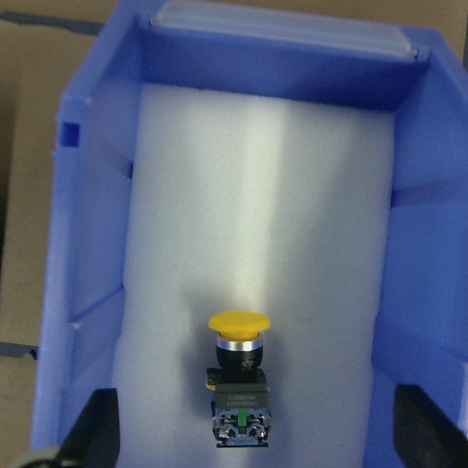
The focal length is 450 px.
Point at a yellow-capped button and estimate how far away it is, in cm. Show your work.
Location: (236, 326)
Opposite edges: (209, 325), (270, 325)
Size in the image = 270 - 209 = 61 px
Physical size: about 3.8 cm
Distance = focal length * physical size / size in the image = 450 * 3.8 / 61 = 28.0 cm
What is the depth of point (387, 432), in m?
0.287
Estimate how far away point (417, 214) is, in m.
0.273
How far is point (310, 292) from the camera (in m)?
0.311
